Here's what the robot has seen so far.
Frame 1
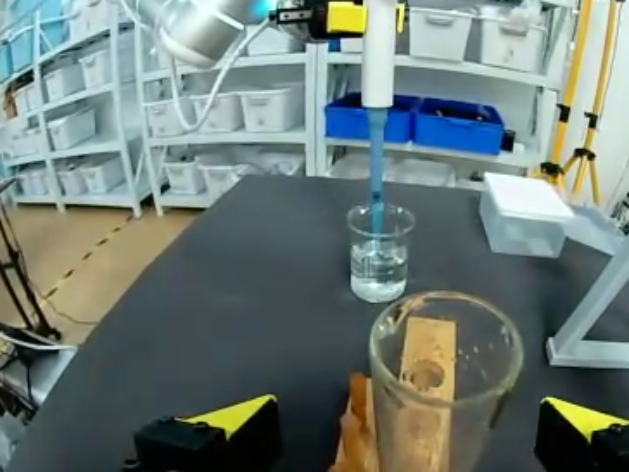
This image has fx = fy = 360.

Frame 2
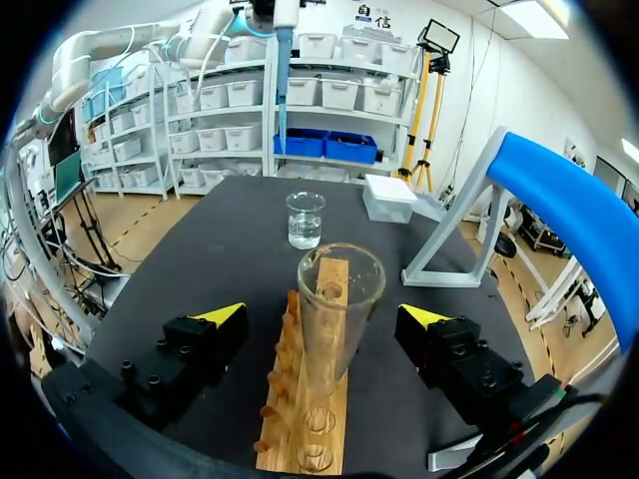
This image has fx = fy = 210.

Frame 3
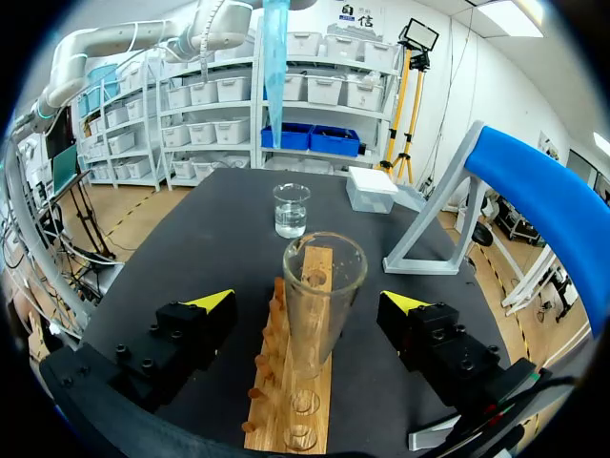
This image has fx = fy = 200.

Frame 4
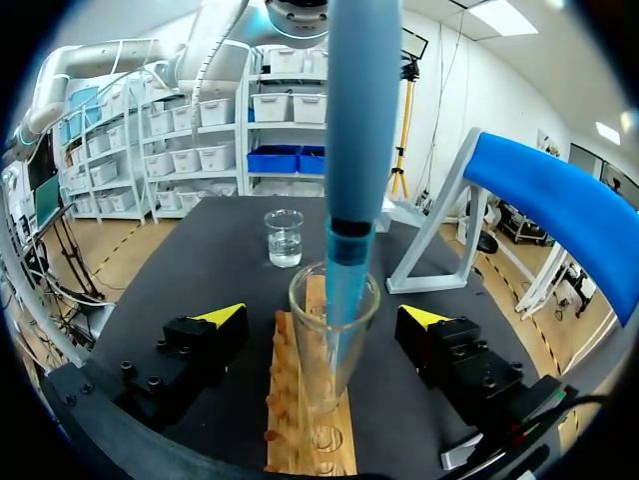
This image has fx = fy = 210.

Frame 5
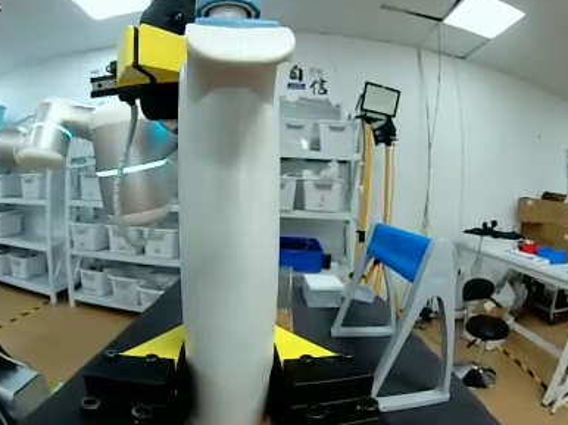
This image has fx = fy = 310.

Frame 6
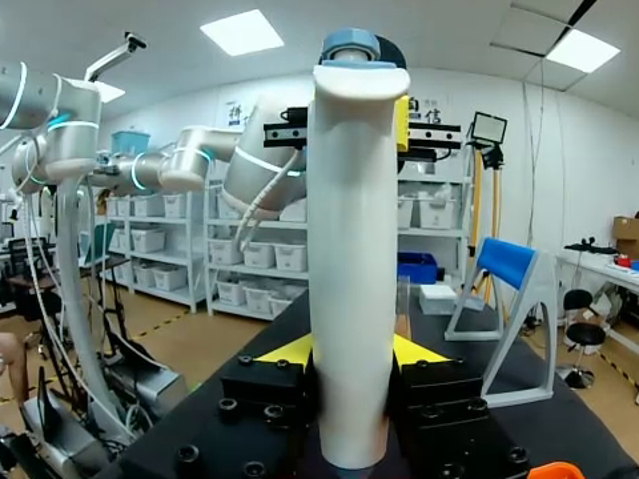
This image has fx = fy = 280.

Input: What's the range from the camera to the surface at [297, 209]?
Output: 235.3 cm
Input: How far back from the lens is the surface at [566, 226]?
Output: 211.7 cm
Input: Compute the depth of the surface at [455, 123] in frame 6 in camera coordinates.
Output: 236.7 cm
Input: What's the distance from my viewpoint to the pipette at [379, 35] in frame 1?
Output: 24.2 cm
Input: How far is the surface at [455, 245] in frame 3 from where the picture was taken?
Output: 38.5 cm
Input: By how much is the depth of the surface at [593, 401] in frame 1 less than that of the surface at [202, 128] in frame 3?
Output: 138.1 cm
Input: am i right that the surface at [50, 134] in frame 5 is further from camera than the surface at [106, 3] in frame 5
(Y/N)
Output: N
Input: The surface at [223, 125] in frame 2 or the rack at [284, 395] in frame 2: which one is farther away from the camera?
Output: The surface at [223, 125] in frame 2
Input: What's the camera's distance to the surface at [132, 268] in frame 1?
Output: 188.3 cm
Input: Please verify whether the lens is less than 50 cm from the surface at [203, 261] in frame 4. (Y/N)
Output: Y
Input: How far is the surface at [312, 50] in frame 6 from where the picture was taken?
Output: 232.1 cm
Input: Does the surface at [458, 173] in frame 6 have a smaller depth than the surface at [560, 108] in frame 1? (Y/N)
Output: N
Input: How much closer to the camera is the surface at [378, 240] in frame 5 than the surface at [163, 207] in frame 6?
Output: 240.9 cm
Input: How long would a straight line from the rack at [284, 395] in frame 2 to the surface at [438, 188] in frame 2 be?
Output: 265.0 cm
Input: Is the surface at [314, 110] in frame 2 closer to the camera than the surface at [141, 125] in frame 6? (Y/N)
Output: Y
